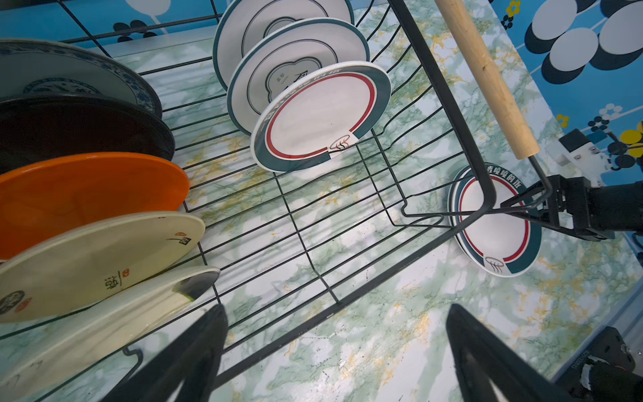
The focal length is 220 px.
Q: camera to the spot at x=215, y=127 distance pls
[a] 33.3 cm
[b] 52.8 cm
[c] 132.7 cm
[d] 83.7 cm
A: a
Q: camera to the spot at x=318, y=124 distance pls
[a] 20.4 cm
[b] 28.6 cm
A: b
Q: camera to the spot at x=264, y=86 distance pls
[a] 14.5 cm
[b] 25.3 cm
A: b
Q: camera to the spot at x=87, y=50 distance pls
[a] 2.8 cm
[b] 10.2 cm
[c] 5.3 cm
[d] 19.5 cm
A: d
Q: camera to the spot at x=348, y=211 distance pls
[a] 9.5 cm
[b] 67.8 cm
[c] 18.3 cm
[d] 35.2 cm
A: d
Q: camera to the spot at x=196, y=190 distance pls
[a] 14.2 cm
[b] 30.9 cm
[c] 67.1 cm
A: b
